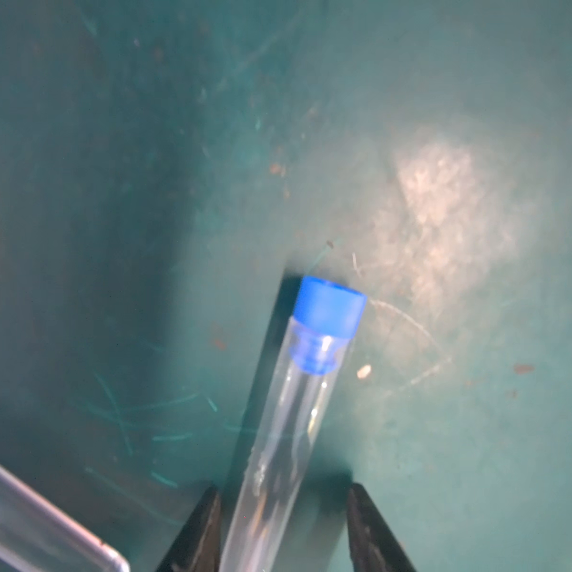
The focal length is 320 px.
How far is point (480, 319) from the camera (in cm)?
8.7
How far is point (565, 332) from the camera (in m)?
0.089
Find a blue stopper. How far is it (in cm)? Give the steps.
Location: (328, 304)
Edges: (296, 298), (360, 319)
Span in pixels = √((360 - 296)² + (319 - 298)²) = 67 px
Physical span ≈ 1.7 cm
Distance from the camera = focal length · physical span / span in pixels = 320 · 1.7 / 67 = 8.1 cm
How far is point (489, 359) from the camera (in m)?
0.090
